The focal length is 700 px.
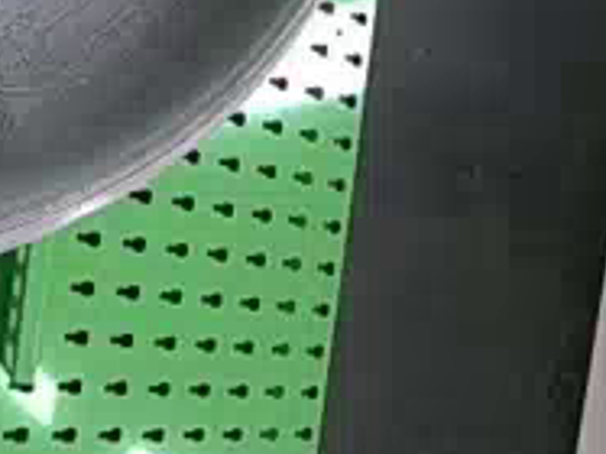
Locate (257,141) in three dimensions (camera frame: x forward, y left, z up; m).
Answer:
(0.785, 0.053, 0.095)

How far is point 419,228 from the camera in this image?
103.2 cm

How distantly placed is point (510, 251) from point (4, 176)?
3.532ft

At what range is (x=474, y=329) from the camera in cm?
111.2

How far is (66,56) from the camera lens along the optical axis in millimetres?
147

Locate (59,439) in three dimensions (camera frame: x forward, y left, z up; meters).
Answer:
(0.662, 0.242, -0.213)

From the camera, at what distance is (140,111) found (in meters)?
0.146

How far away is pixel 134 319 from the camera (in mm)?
702

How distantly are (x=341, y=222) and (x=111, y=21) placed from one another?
712 millimetres

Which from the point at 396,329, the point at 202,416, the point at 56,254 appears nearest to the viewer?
the point at 56,254

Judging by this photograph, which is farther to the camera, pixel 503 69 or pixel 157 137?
pixel 503 69

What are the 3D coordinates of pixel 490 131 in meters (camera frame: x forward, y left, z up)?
(1.101, -0.266, 0.139)

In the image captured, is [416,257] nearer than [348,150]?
No

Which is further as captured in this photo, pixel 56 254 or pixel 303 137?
pixel 303 137

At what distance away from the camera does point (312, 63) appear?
0.826 m

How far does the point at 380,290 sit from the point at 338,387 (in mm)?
145

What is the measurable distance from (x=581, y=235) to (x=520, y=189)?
0.166m

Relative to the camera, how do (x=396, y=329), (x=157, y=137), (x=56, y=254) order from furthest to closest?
(x=396, y=329), (x=56, y=254), (x=157, y=137)

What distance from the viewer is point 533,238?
46.10 inches

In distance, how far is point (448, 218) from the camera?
1.064m

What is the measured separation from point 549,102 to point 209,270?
2.200 ft

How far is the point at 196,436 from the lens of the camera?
2.503 ft

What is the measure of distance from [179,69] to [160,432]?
0.645 metres
